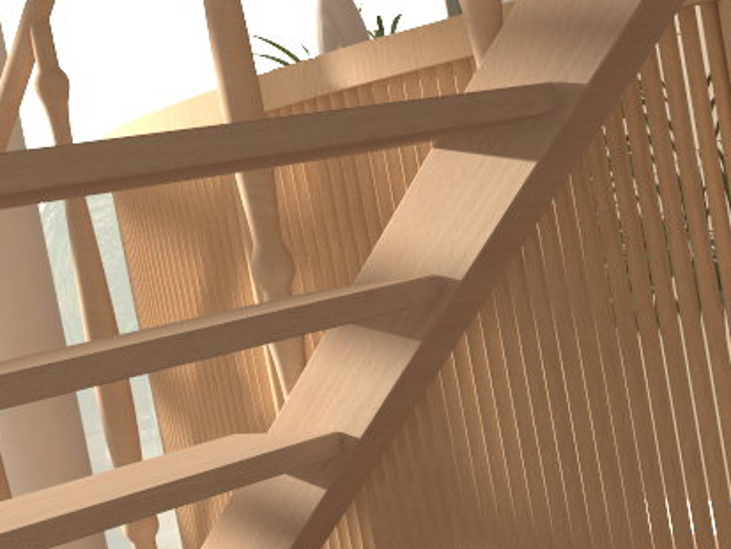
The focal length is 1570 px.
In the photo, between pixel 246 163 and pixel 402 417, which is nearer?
pixel 246 163

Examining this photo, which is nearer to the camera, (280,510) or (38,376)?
(38,376)

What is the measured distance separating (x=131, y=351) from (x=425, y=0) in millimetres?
5111

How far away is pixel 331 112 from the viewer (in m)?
1.35

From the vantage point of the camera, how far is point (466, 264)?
1.67 meters

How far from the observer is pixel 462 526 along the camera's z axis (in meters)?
2.00

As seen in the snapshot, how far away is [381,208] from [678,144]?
15.8 inches

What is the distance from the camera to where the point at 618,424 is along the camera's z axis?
184 cm

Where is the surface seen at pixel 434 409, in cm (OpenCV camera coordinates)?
(9, 17, 199)

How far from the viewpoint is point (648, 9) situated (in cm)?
147

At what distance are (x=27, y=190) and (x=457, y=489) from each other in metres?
0.98

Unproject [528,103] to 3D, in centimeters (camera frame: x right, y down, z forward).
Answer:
(15, -16, 151)

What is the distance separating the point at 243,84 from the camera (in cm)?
193

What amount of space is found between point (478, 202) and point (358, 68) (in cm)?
40

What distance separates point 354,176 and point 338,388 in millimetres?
313

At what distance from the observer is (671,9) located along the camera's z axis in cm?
150

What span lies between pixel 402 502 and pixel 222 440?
0.26 metres

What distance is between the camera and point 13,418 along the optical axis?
3047 mm

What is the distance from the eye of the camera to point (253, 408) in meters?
2.29

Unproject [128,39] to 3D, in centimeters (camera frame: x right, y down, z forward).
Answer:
(-81, -80, 542)

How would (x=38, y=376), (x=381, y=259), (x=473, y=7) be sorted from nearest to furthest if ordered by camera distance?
(x=38, y=376), (x=473, y=7), (x=381, y=259)

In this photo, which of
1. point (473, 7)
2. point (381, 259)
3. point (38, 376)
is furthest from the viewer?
point (381, 259)
